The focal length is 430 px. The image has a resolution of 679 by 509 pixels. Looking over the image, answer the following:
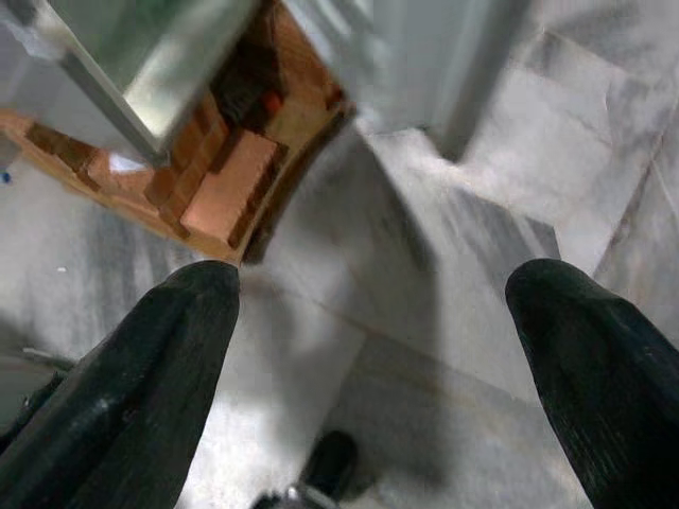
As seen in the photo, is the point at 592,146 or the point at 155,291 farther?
the point at 592,146

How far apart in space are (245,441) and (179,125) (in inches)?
18.47

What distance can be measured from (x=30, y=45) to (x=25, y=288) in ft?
1.706

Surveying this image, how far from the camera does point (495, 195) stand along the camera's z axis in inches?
31.49

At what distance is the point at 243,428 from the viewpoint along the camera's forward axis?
674 millimetres

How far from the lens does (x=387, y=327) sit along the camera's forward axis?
724 millimetres

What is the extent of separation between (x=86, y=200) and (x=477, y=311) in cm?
71.9

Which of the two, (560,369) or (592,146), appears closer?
(560,369)

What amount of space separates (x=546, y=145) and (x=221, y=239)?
0.629 metres

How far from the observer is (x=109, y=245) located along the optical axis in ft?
2.492

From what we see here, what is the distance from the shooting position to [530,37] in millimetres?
909

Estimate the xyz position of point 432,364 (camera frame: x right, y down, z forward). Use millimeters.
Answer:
(148, 182, 707)

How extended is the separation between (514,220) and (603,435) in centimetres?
77.2

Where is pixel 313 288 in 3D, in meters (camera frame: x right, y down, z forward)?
(-0.047, 0.063, 0.739)

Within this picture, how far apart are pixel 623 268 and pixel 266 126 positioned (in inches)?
27.08

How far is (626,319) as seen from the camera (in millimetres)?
68

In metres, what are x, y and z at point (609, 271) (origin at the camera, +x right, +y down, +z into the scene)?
(0.469, 0.035, 0.760)

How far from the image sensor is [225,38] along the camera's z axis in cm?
54.4

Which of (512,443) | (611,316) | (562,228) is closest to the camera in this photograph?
(611,316)

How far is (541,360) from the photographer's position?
89 millimetres

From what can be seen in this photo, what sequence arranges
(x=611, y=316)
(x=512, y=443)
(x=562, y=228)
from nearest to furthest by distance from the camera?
(x=611, y=316)
(x=512, y=443)
(x=562, y=228)

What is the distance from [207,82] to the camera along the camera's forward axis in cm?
53.2

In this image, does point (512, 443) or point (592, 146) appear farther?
point (592, 146)
